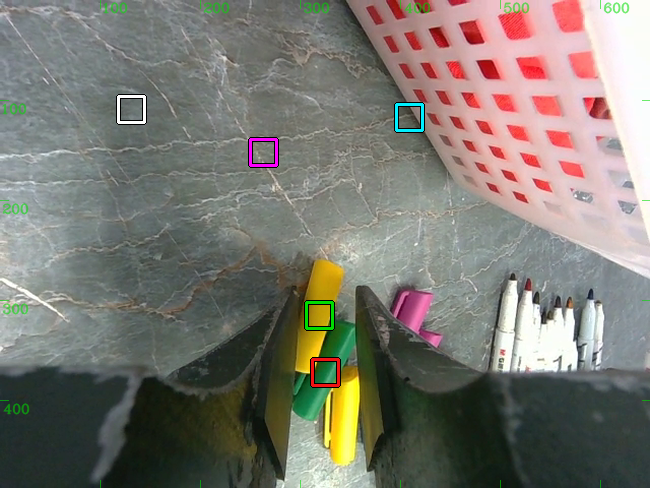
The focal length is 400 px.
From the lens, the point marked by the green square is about 14.7 centimeters away.
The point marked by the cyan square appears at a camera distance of 16.7 centimeters.
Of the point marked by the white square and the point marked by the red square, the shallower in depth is the point marked by the white square.
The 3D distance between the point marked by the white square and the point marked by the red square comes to 11.3 centimeters.
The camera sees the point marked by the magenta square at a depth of 13.6 centimeters.
